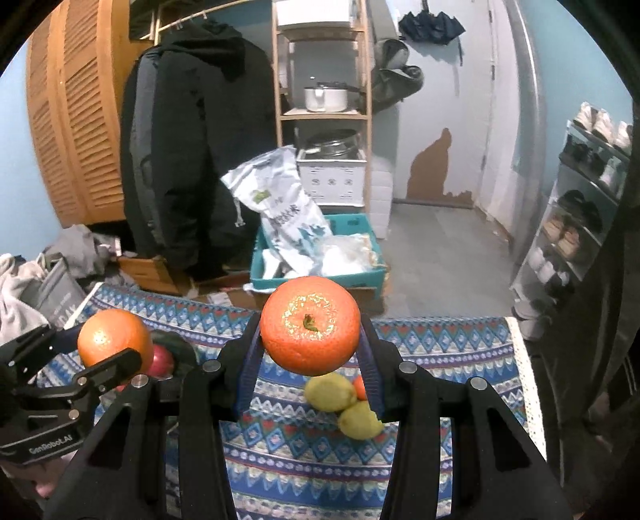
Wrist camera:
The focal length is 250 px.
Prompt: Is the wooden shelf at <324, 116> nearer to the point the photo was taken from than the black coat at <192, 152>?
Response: no

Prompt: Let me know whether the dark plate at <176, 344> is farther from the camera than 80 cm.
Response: no

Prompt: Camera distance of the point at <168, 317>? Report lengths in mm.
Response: roughly 493 mm

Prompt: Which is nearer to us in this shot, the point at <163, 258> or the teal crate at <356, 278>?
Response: the teal crate at <356, 278>

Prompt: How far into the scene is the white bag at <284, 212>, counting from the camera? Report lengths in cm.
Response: roughly 66.7 cm

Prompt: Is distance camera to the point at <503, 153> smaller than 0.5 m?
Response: no

